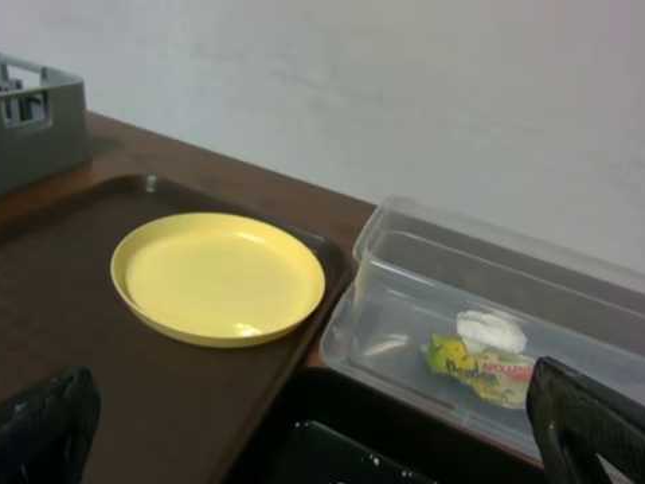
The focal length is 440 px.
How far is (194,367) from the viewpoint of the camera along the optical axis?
305 mm

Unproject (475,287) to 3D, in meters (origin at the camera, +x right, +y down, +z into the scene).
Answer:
(0.132, 0.039, 0.383)

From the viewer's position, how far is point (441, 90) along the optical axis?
0.537 metres

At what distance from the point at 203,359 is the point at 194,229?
0.554 feet

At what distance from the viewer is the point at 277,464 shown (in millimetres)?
256

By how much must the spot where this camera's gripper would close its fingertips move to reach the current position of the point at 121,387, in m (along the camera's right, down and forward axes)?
(-0.127, 0.061, 0.183)

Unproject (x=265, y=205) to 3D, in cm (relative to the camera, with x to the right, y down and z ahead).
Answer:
(-7.3, -4.7, 55.1)

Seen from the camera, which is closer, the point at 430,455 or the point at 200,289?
the point at 430,455

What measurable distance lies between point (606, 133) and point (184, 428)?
1.725ft

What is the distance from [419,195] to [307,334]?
315 mm

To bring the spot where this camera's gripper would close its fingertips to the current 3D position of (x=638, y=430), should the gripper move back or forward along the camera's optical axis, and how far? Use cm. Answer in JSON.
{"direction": "back", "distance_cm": 2.8}

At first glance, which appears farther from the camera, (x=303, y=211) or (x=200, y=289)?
(x=303, y=211)

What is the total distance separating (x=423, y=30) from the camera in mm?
516

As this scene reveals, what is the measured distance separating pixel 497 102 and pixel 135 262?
17.32 inches

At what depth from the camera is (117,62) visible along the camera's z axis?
0.660 metres

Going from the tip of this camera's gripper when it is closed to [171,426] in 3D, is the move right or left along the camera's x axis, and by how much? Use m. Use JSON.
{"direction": "left", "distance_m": 0.088}

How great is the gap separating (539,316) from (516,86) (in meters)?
0.277

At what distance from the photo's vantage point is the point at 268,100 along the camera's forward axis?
1.997ft

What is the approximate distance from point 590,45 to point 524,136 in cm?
11.0

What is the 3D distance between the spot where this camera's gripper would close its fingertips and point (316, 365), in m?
0.243

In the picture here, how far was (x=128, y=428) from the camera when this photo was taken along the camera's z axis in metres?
0.255

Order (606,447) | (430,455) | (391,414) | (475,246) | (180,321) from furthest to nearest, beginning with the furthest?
(475,246), (180,321), (391,414), (430,455), (606,447)

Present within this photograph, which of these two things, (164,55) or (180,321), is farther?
(164,55)

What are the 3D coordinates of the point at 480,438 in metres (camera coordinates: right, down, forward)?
(0.106, 0.133, 0.298)

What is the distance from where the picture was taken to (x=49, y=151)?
0.489m

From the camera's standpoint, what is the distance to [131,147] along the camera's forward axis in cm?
61.9

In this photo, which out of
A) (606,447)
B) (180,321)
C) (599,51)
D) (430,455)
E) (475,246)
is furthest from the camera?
(599,51)
